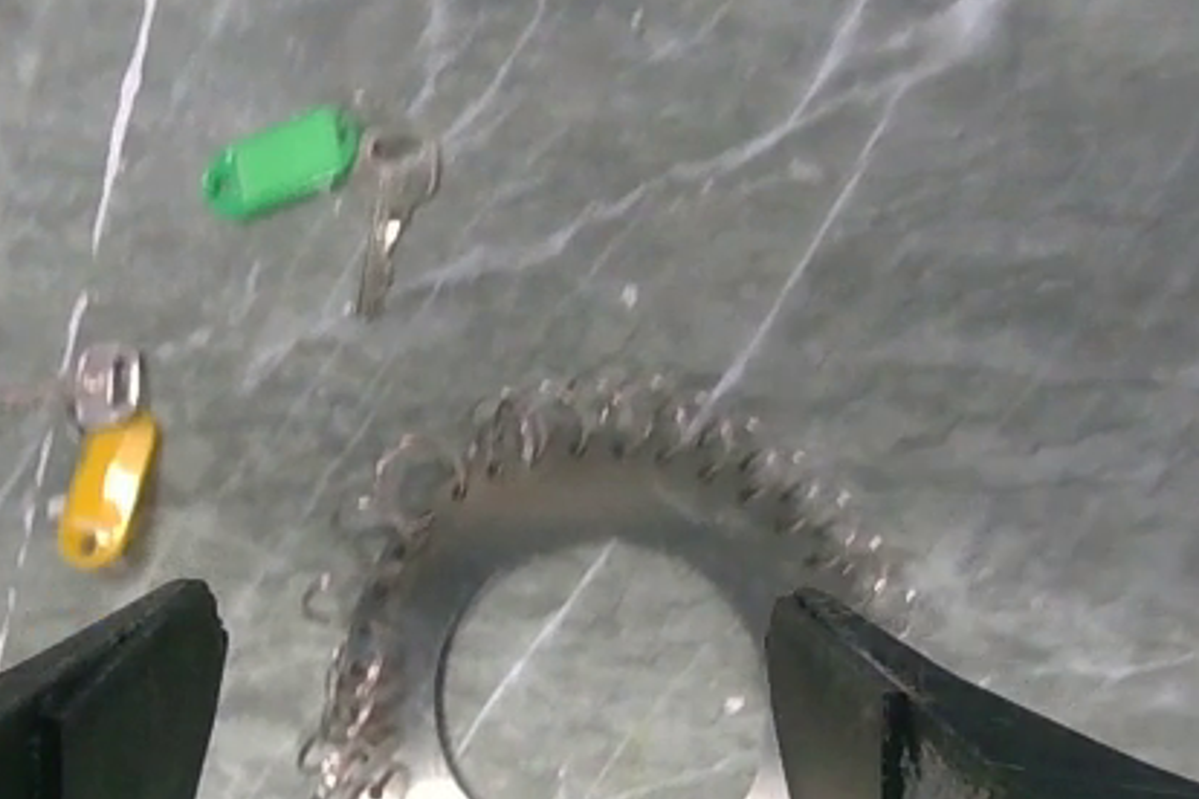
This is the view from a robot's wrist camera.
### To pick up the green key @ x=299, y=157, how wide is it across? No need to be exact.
23 mm

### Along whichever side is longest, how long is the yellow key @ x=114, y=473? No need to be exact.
45 mm

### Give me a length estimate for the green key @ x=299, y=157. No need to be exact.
50 mm

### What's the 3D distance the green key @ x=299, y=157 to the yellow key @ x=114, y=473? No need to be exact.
104 mm

